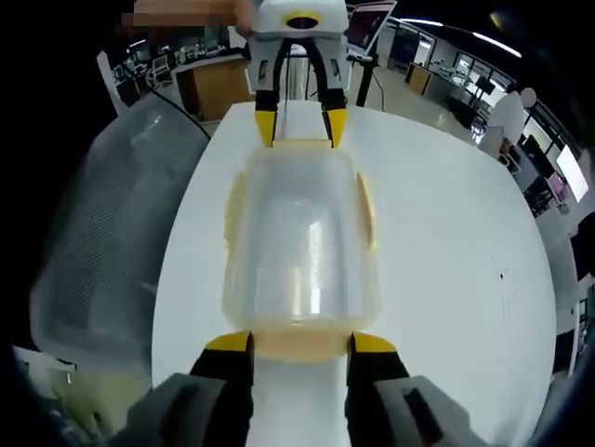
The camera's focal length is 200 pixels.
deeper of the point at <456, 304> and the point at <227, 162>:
the point at <227, 162>
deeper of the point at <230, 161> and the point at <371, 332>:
the point at <230, 161>
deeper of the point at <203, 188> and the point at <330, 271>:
the point at <203, 188>
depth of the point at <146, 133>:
0.21m
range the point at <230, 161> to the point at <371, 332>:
0.33m
